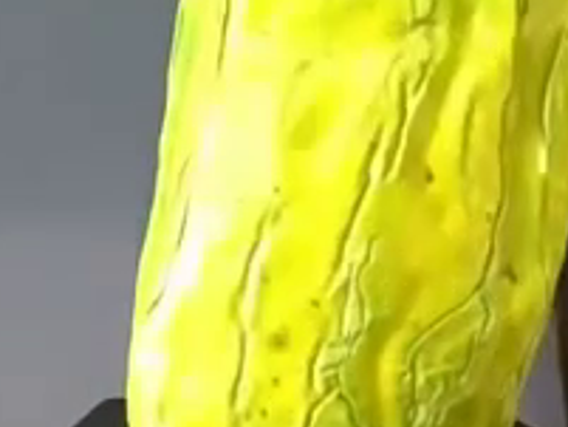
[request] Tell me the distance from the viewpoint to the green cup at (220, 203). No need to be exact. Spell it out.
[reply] Not visible
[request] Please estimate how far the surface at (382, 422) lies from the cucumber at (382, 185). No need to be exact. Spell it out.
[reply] Two centimetres
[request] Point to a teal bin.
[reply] No teal bin in this image
